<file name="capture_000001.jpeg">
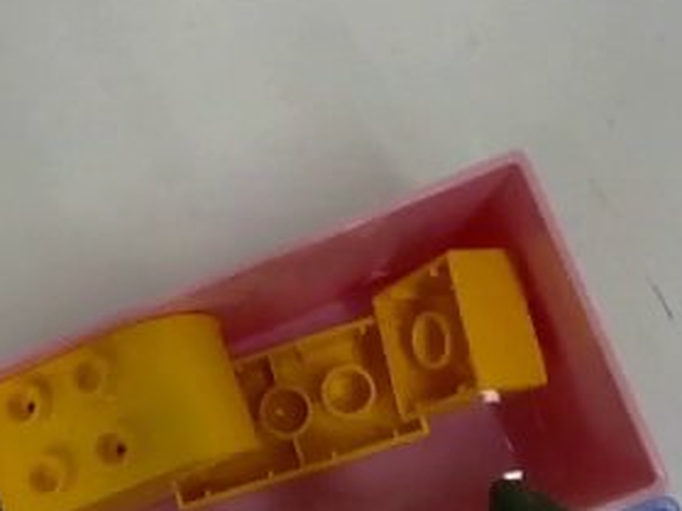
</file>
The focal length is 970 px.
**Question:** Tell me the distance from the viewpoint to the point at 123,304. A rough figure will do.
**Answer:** ~27 cm.

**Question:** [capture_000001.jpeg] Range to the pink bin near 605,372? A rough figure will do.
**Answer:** ~19 cm.

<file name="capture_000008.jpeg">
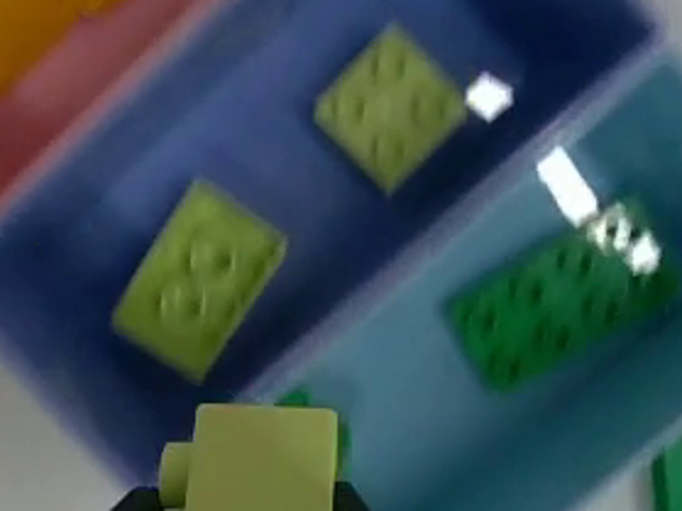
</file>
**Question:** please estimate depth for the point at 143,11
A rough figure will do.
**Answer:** ~29 cm.

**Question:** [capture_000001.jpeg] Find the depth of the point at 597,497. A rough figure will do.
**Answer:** ~19 cm.

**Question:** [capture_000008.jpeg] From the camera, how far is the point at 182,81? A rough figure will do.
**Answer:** ~25 cm.

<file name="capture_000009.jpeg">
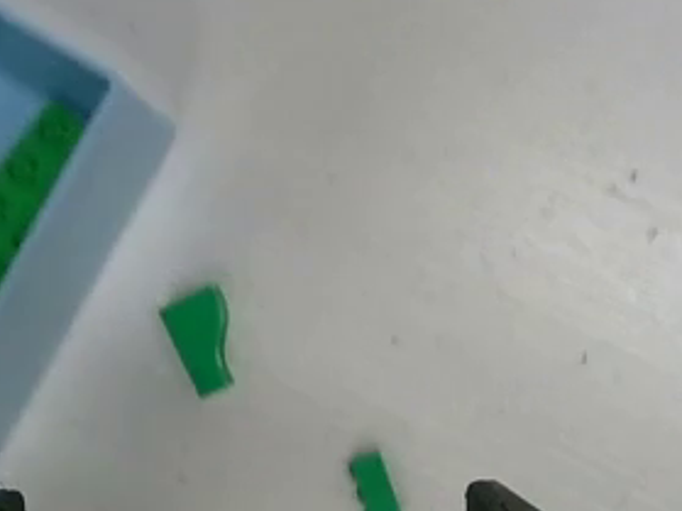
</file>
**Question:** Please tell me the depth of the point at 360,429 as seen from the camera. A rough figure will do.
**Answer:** ~31 cm.

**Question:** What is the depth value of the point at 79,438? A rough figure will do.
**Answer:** ~32 cm.

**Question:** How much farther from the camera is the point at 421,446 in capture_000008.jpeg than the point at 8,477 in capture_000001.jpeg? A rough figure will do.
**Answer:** 11 cm.

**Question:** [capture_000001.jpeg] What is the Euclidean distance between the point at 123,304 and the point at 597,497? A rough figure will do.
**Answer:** ~14 cm.

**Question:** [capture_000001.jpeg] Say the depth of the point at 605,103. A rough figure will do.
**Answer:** ~28 cm.

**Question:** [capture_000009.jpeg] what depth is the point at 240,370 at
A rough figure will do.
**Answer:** ~32 cm.

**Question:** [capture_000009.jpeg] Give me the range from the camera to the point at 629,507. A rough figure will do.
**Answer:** ~31 cm.

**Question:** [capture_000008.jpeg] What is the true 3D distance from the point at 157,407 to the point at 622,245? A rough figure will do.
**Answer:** ~15 cm.

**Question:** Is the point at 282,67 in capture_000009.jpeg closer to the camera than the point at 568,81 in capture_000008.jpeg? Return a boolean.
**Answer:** False

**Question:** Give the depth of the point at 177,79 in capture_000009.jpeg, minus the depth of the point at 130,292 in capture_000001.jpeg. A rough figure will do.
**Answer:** 6 cm.

